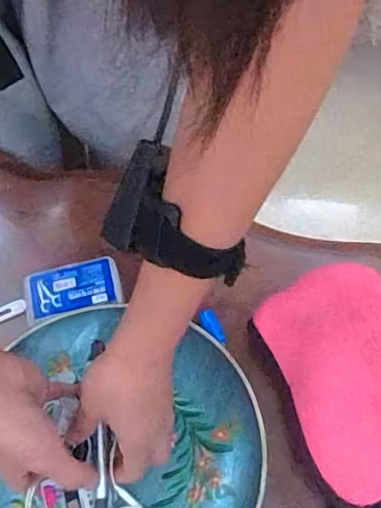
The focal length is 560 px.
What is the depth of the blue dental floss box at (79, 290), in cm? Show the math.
Opposite edges: (25, 299), (119, 276)
Real span ≈ 8.5 cm
Span in the image = sqrt((119 - 25)^2 + (299 - 276)^2) = 97 px
Depth = focal length * real span / span in the image = 560 * 8.5 / 97 = 49.1 cm
